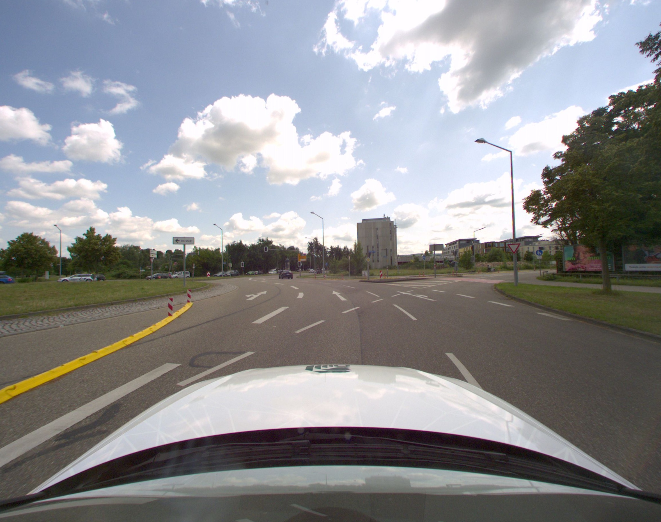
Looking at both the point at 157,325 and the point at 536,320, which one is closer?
the point at 157,325

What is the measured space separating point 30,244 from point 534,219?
73786 millimetres

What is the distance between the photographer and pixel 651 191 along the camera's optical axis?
1259 cm

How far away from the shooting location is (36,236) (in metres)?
47.7

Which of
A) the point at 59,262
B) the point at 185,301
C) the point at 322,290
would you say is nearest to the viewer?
the point at 185,301

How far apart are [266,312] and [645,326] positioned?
923cm

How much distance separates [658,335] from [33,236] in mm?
72903

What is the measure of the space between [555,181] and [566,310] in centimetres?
967

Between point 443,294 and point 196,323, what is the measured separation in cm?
1165

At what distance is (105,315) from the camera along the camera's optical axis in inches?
299

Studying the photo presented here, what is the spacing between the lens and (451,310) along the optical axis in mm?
8899

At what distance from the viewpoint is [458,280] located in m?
27.4

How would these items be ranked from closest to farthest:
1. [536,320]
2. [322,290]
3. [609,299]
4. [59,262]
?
[536,320]
[609,299]
[322,290]
[59,262]

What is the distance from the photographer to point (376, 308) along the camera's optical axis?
9.34 meters

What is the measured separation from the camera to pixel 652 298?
39.2 feet

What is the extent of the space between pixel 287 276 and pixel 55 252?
52.3 m

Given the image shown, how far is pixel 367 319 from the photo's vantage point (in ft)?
24.4

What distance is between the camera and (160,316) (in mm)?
7715

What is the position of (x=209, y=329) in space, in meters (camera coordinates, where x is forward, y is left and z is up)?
(6.21, 2.81, -1.56)

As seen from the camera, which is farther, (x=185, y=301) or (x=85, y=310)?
(x=185, y=301)

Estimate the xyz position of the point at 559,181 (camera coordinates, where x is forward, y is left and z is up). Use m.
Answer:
(14.37, -11.80, 4.03)

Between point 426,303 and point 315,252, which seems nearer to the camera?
point 426,303

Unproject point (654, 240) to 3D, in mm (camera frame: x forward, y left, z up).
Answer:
(22474, -25905, 1598)
